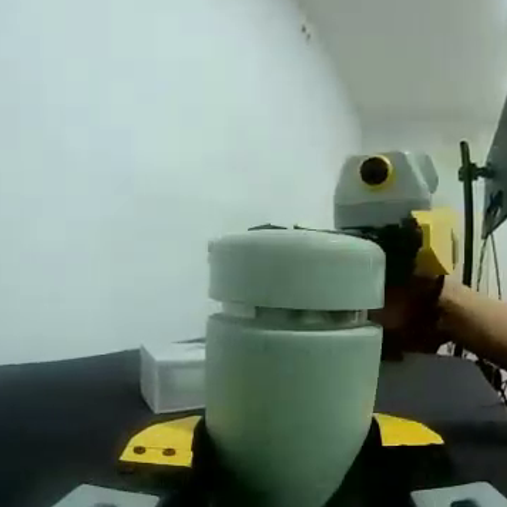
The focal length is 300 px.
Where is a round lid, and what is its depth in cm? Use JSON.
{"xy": [265, 268], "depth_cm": 7.6}
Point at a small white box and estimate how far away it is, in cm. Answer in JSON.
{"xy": [171, 365], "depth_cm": 30.3}
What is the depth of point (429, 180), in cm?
20.6
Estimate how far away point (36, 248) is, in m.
0.37
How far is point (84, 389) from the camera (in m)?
0.32
